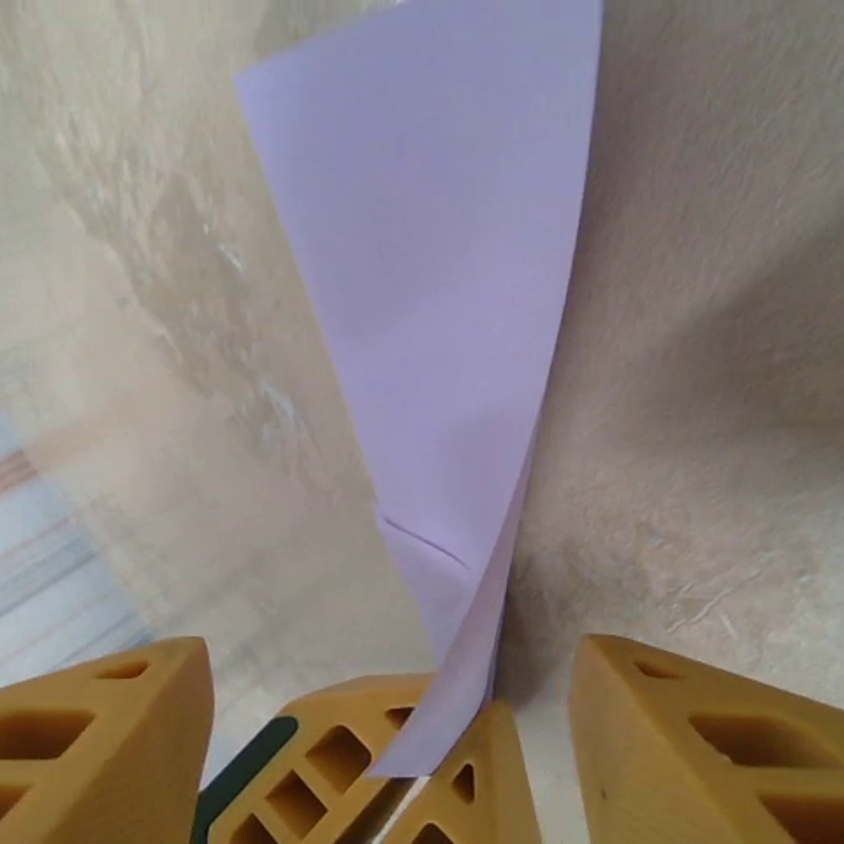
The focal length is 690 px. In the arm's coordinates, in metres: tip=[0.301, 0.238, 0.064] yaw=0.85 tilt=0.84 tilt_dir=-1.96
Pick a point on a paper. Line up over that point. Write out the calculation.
Paper: pixel (421, 136)
Going straight down, the gripper lands at: (610, 476)
Offset right in the image ≈ -0.044 m
Offset up in the image ≈ 0.050 m
Image right, in the arm's axes = (cos(yaw), sin(yaw)) = (cos(0.85), sin(0.85)) = (0.660, 0.751)
Image up, in the arm's axes = (-sin(yaw), cos(yaw)) = (-0.751, 0.660)
Move = offset right × image right + offset up × image up = -0.044 × (0.660, 0.751) + 0.050 × (-0.751, 0.660) = (-0.067, 0.000) m
Target = tip + move = (0.301, 0.238) + (-0.067, 0.000) = (0.234, 0.238) m
Length of the move = √((-0.067)² + 0.000²) = 0.067 m
Lined up before the move (within 0.02 m)? 0.067 ≥ 0.02, so no
